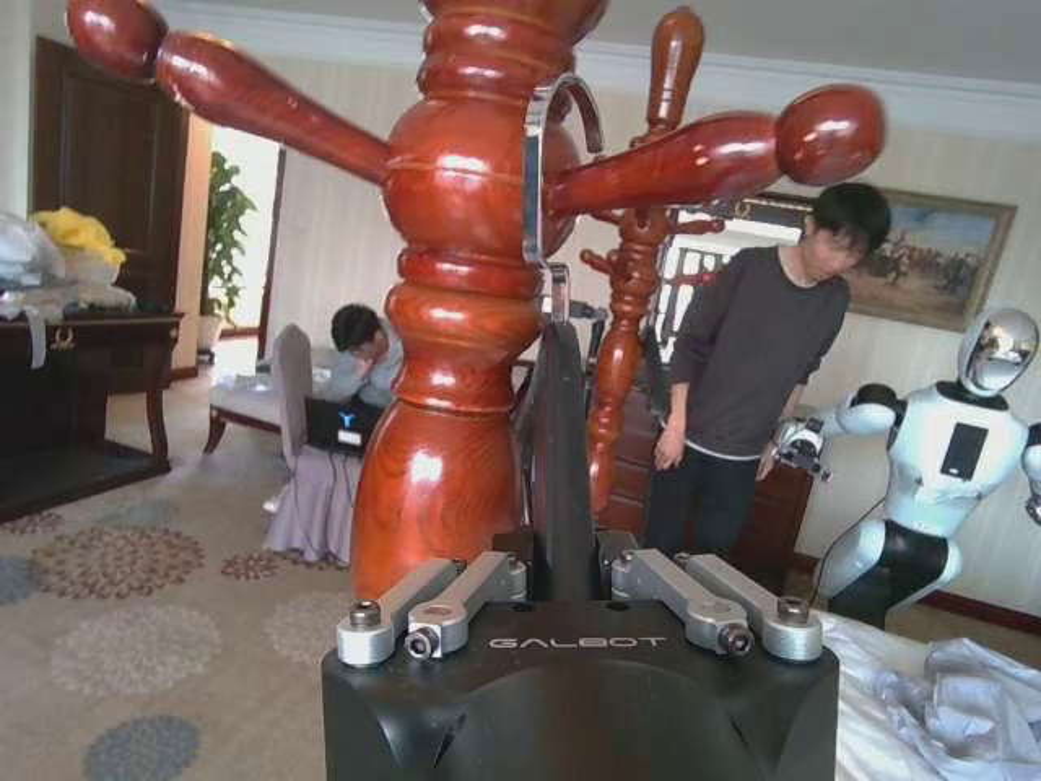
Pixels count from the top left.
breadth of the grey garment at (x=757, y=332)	41 cm
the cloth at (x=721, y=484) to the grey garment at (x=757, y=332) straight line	51 cm
